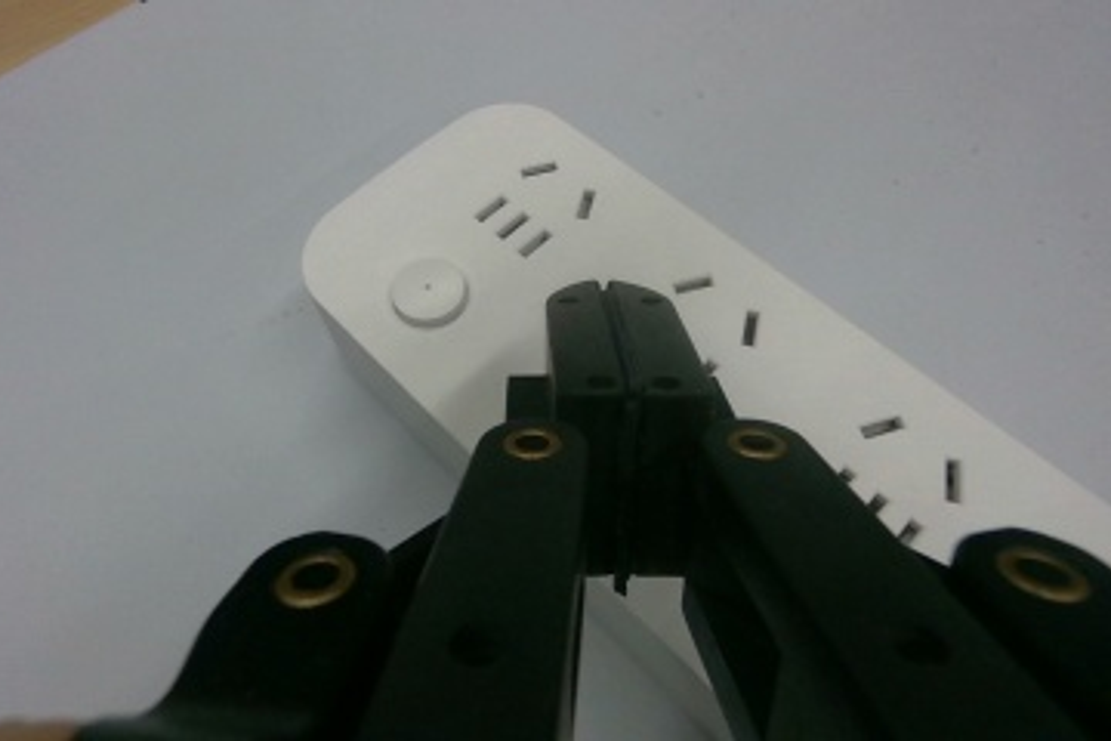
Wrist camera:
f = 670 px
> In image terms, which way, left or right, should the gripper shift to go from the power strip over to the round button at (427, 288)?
Left.
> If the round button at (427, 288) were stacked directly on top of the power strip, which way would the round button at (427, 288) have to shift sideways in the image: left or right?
Right.
